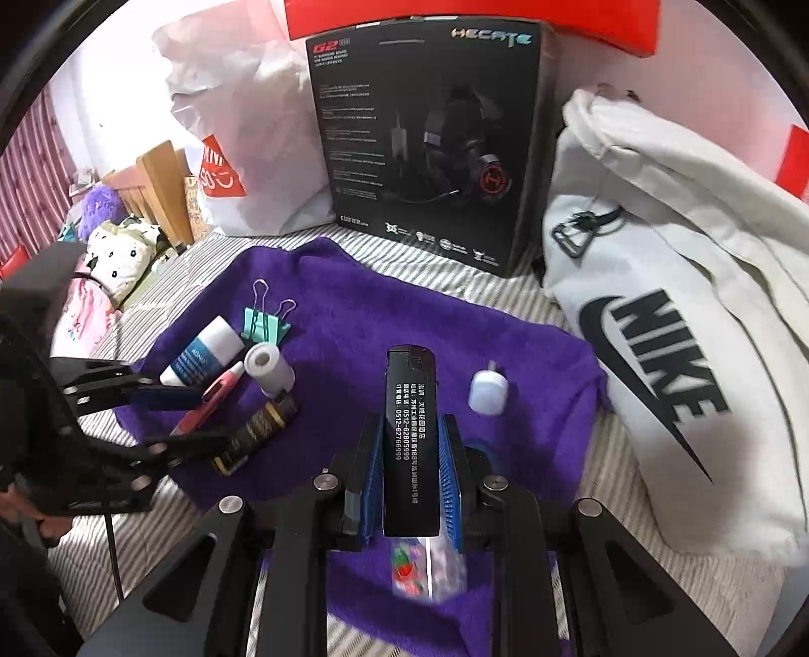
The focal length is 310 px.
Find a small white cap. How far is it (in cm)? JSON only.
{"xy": [490, 386], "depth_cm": 18.9}
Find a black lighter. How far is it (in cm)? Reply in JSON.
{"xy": [411, 420], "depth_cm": 11.7}
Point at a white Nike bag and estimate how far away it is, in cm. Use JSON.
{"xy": [672, 318], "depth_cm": 12.6}
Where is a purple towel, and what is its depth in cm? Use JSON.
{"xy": [352, 313], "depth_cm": 25.3}
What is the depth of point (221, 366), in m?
0.216
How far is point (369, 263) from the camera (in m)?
0.306
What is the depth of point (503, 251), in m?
0.266
